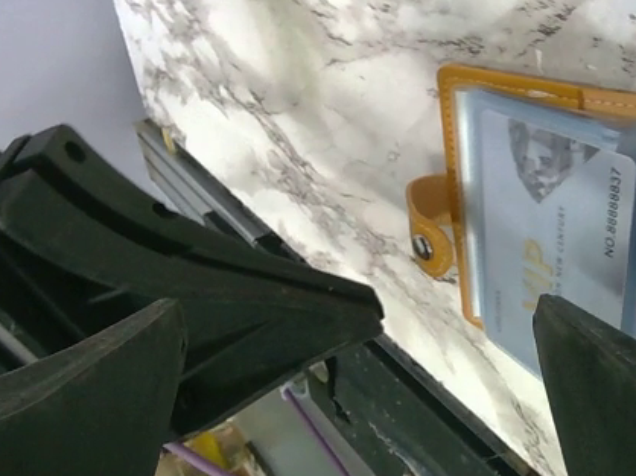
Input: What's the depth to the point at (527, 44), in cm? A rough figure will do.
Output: 16 centimetres.
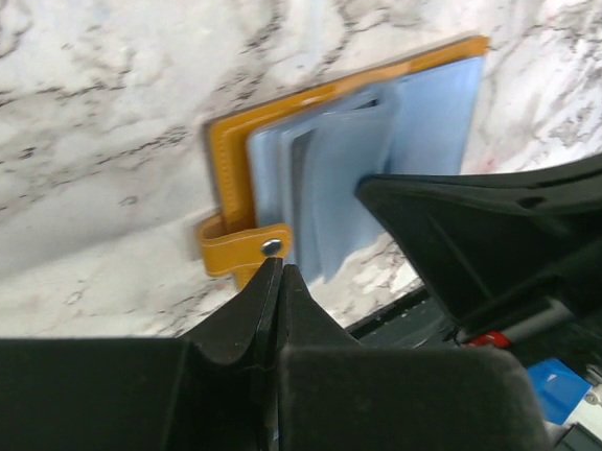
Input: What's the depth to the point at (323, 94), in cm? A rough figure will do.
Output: 17 centimetres.
